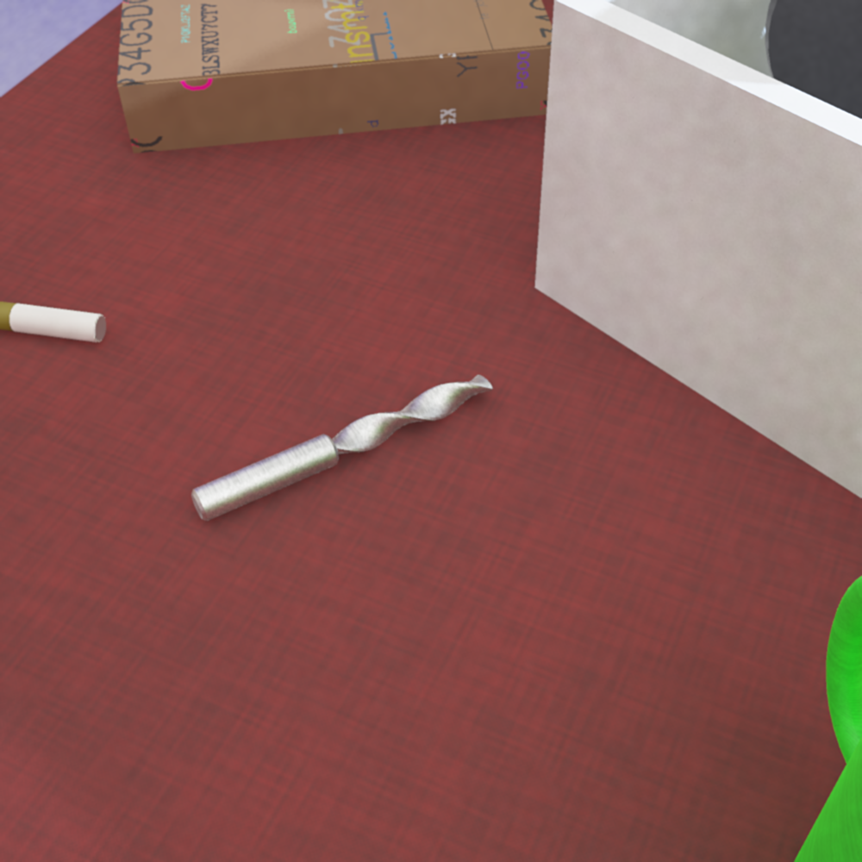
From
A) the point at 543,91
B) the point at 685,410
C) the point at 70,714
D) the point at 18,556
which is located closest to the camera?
the point at 70,714

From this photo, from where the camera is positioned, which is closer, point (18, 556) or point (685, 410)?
point (18, 556)

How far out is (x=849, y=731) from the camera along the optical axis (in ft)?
0.99

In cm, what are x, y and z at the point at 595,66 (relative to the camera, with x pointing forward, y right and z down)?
(37.5, 5.2, -11.6)

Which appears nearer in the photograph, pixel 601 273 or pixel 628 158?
pixel 628 158

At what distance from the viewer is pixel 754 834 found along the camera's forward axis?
1.028 feet

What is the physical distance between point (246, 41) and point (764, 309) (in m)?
0.27

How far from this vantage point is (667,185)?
37.9cm

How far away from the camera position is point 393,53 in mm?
514

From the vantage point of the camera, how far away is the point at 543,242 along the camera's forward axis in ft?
1.45

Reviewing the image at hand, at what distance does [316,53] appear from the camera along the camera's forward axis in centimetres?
51.5

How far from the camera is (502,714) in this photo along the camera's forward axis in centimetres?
33.8

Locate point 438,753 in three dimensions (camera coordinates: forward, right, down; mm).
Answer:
(330, 2, 91)

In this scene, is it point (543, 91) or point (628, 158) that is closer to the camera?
point (628, 158)

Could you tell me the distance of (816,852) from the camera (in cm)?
25.2

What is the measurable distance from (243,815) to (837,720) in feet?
0.52

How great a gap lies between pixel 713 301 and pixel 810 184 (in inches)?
2.48

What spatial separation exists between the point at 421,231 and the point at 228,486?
157 millimetres

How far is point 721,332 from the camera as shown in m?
0.40

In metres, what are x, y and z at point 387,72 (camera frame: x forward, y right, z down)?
(0.514, -0.019, -0.156)

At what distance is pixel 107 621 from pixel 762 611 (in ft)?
0.66

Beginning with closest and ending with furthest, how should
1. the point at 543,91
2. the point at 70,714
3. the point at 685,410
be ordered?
1. the point at 70,714
2. the point at 685,410
3. the point at 543,91

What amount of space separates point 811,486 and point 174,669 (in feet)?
0.70
